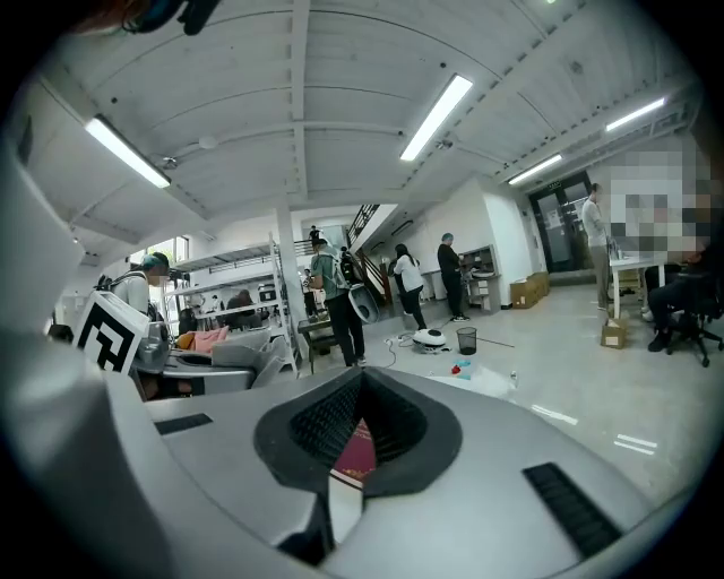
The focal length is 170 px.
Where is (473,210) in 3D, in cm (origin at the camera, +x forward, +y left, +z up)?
(299.5, -219.7, 147.2)

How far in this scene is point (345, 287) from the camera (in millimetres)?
1833

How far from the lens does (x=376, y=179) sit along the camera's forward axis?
2.845 m

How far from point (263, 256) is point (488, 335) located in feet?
12.197

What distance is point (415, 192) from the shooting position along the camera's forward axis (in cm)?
340.0

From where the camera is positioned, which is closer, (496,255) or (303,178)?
(303,178)

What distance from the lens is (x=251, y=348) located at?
169mm

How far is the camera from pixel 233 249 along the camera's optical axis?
7.030ft

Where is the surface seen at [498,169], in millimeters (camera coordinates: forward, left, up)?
(2587, -2721, 2337)

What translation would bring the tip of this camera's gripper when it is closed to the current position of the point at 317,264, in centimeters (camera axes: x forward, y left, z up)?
(167.1, 49.7, 25.9)

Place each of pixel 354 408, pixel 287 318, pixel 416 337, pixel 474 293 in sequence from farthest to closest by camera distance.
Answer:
pixel 474 293
pixel 287 318
pixel 416 337
pixel 354 408

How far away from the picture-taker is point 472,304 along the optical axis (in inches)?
133.21

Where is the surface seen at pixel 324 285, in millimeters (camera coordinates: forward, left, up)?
(1817, 438, -22)

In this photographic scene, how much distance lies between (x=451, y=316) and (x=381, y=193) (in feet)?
9.362

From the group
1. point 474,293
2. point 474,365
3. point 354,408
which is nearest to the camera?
point 354,408

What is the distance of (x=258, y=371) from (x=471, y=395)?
20.7 cm

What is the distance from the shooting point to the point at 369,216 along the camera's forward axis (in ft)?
15.374

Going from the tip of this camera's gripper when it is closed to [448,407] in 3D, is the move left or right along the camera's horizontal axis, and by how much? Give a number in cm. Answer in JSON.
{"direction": "right", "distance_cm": 4.2}

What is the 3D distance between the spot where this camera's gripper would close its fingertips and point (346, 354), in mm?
1926

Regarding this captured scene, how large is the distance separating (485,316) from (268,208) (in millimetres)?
4334

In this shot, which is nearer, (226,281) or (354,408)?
(354,408)

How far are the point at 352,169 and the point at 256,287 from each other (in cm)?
256.9

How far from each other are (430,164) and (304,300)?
3227 millimetres

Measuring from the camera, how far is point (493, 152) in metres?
2.110

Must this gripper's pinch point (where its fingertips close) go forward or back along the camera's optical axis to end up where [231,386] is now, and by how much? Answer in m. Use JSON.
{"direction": "forward", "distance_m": 0.034}

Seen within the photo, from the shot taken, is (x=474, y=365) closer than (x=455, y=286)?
Yes

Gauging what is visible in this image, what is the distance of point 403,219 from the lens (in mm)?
4727
